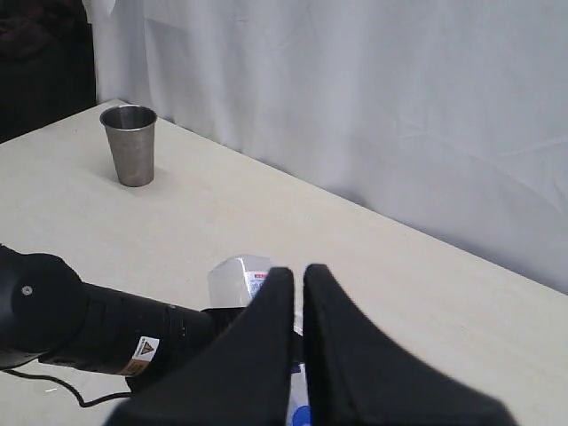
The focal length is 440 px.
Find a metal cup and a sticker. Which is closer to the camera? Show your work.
Metal cup: at (129, 123), depth ≈ 78.3 cm
Sticker: at (146, 348), depth ≈ 31.5 cm
Compare the depths: 31.5 < 78.3
Closer: sticker
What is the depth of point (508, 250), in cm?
72.9
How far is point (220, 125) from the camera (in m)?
0.923
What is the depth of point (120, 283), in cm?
60.8
